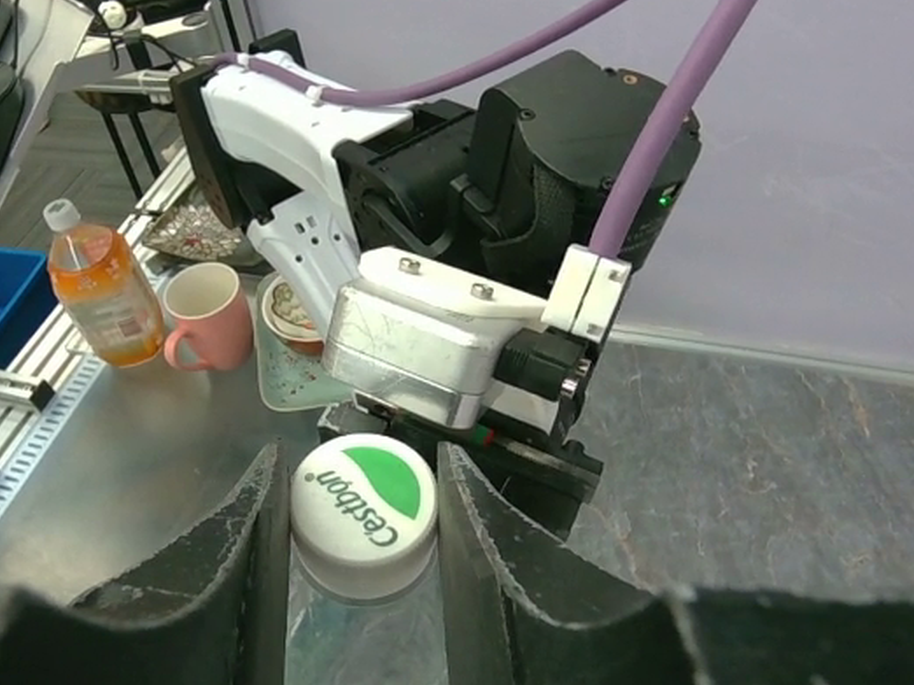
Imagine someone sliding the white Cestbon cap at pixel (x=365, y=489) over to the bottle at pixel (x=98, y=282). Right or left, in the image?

left

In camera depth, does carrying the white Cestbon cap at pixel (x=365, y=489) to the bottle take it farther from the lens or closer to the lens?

farther

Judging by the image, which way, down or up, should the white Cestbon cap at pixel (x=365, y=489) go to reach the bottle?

up

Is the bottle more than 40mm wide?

Yep.

